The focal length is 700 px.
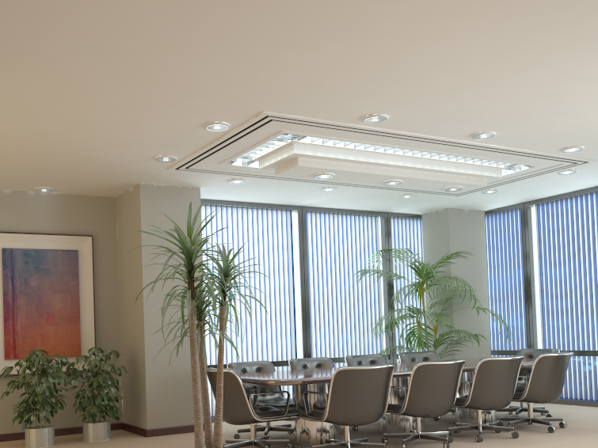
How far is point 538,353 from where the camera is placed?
355 inches

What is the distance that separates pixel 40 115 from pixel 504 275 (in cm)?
786

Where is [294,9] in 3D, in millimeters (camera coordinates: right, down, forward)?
(-32, -1228, 4240)

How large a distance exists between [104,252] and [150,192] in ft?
3.81

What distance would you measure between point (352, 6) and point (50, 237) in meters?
5.72

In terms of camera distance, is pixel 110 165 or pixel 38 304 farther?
pixel 38 304

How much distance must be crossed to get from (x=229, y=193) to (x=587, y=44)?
17.2 ft

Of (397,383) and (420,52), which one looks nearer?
(420,52)

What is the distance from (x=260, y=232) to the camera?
10.1 metres

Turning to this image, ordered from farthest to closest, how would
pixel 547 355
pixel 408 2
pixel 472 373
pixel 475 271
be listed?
pixel 475 271 → pixel 472 373 → pixel 547 355 → pixel 408 2

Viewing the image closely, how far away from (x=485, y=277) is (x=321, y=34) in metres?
7.62

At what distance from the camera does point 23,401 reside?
752 centimetres

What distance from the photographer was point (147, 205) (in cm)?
845

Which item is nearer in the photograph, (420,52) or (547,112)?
(420,52)

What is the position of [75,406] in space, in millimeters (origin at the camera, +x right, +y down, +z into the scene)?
(-2568, 2086, 7745)

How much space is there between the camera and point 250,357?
973 cm

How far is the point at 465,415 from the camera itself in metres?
8.19

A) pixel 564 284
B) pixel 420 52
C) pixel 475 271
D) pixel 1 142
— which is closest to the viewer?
pixel 420 52

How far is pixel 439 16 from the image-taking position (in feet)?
14.5

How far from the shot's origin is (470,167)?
8.32 m

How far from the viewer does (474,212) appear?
1142 centimetres

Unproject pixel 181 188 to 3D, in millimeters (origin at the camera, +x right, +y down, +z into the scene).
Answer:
(-1454, -431, 8721)

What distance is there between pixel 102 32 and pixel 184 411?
5.19 metres
